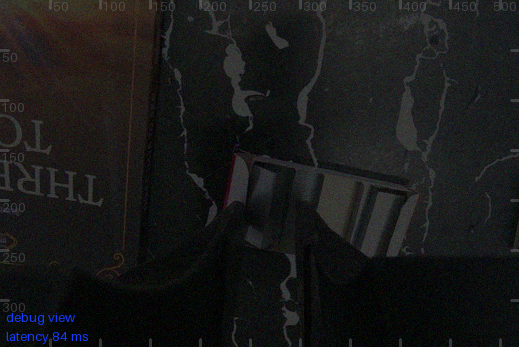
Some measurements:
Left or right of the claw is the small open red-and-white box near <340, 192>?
right
